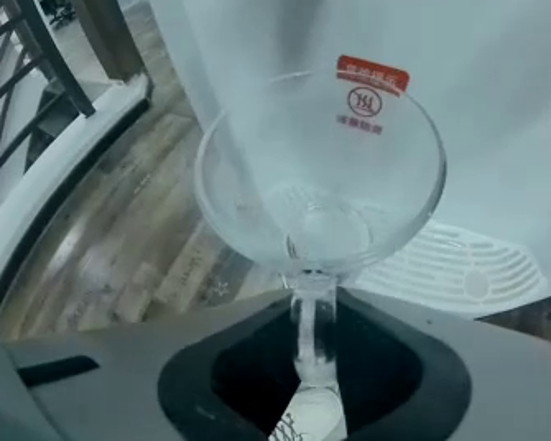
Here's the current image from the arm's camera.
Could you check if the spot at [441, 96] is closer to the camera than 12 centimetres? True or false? true
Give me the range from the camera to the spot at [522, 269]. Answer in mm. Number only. 132
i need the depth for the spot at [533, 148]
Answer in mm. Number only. 70
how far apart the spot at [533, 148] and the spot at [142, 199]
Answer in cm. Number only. 86.7
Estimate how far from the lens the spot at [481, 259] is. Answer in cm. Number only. 14.3
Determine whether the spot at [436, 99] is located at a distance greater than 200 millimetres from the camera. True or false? false
